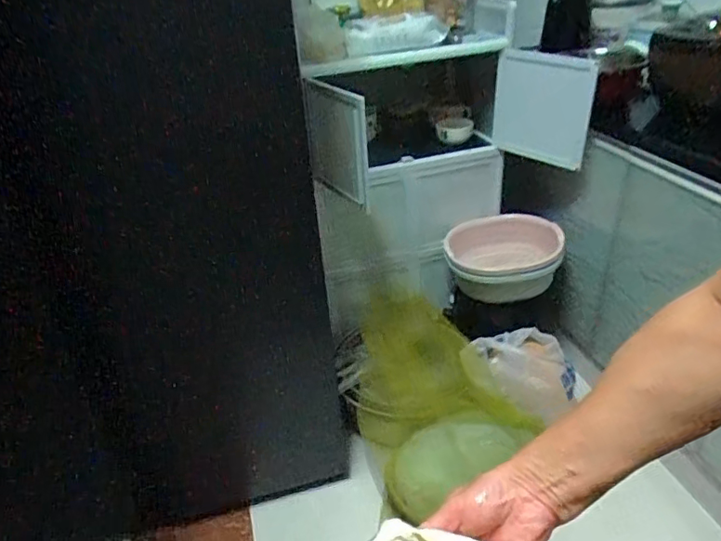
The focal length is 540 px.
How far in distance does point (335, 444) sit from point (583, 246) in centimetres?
82.4

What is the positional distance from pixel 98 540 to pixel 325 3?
4.538 ft

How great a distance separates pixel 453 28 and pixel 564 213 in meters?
0.555

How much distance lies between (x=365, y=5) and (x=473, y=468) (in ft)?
3.962

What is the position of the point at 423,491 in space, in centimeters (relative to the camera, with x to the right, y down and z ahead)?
(13.6, 48.2, 117.5)

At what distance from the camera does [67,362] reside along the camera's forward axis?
43.47 inches

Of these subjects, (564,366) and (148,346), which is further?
(564,366)

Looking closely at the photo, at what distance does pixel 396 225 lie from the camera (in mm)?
1505

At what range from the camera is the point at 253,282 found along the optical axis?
56.36 inches

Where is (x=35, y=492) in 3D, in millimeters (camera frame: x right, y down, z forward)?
(-709, 484, 1143)

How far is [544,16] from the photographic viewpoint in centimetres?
147.8

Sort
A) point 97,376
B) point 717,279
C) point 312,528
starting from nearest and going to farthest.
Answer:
point 717,279 → point 97,376 → point 312,528

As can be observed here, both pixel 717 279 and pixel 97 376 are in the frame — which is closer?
pixel 717 279

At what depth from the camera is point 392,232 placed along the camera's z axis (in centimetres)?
151.4

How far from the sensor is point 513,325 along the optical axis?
1.453 m

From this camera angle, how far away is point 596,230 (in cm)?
137.8

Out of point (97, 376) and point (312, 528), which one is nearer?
point (97, 376)

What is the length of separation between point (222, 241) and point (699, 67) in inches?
44.43

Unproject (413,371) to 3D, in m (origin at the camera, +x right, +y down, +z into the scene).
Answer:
(0.140, 0.266, 1.420)

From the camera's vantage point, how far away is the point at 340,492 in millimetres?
1349

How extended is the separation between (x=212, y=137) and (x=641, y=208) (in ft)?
3.377

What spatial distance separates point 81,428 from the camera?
1164 mm

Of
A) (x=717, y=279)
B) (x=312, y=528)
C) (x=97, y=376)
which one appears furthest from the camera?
(x=312, y=528)
